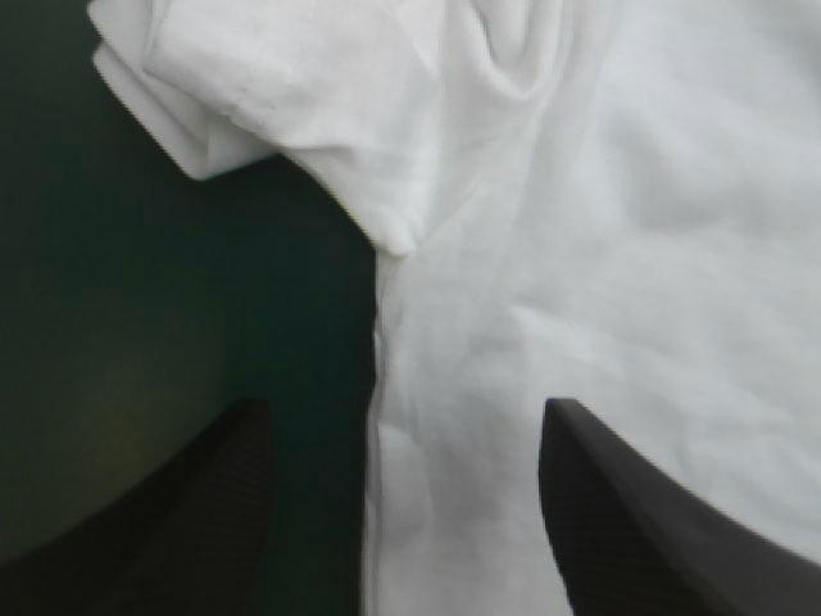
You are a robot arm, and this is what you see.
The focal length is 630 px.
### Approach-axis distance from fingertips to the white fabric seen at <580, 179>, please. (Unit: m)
0.043 meters

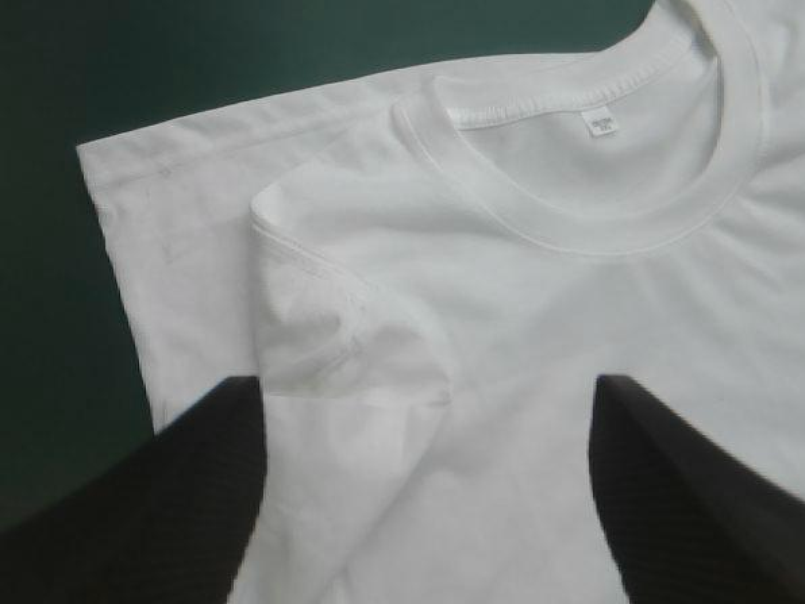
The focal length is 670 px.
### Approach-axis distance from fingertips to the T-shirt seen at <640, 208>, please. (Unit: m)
0.217 meters

